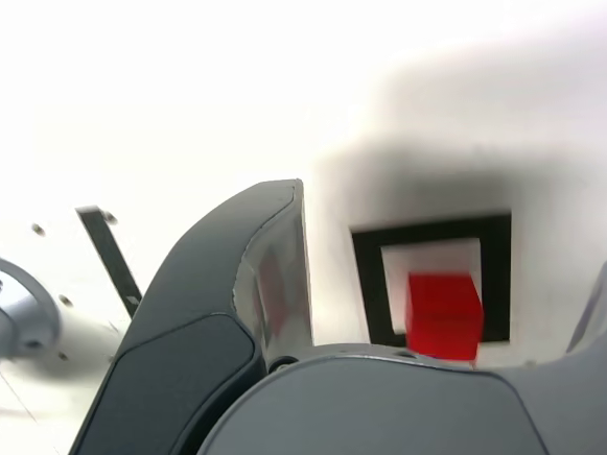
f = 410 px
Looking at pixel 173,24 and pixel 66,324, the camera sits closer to pixel 173,24.
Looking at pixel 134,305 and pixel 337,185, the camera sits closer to pixel 337,185.
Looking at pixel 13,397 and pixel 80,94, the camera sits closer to pixel 80,94.
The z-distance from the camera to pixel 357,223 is 26.2 cm.
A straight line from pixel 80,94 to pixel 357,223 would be 19.1 cm long.
